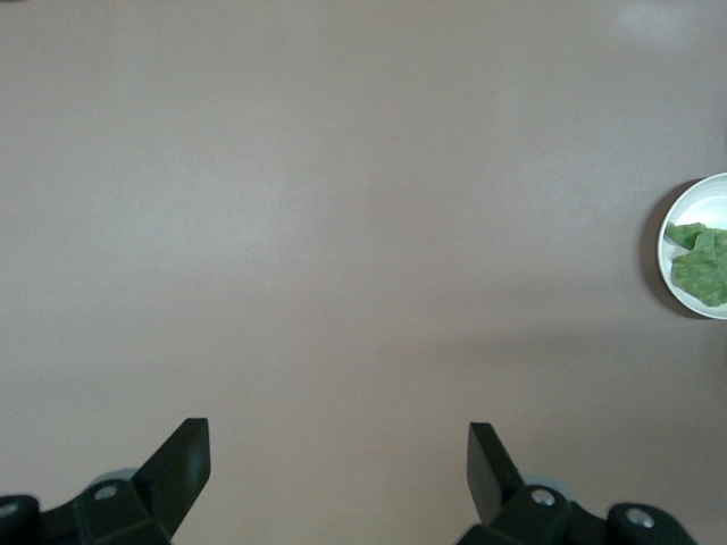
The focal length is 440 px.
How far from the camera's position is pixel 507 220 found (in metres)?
0.611

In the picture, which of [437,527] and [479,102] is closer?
[479,102]

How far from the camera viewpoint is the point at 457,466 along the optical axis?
638 mm

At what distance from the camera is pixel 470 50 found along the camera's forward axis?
59.6cm

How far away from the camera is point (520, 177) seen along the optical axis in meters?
0.607

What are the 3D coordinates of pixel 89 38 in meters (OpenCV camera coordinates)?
(-0.382, -0.329, 0.599)

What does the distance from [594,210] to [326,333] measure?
41.2cm

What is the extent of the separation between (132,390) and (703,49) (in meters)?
0.927

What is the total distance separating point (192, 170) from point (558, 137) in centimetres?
50.8

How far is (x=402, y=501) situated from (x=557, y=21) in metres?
0.709

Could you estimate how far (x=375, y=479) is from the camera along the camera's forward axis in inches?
25.21

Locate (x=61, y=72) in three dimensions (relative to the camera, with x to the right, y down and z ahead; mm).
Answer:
(-422, -284, 603)

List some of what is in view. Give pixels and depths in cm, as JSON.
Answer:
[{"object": "lettuce", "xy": [704, 262], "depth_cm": 59.5}]

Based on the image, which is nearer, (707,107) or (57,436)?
(707,107)

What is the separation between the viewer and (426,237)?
61.4 centimetres

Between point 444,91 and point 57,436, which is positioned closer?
point 444,91

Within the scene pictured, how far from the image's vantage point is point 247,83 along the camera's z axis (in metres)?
0.601

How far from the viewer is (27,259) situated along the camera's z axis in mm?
622
